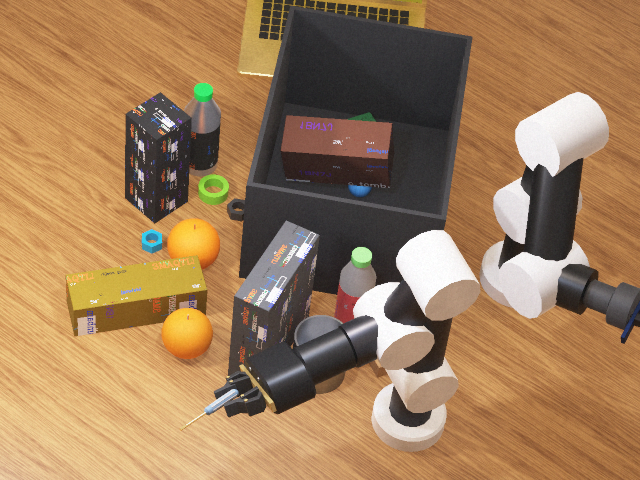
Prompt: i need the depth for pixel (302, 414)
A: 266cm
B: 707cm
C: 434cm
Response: A: 266cm

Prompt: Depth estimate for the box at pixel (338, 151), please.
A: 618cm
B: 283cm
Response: B: 283cm

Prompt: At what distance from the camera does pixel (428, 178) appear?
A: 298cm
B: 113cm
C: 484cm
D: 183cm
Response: A: 298cm

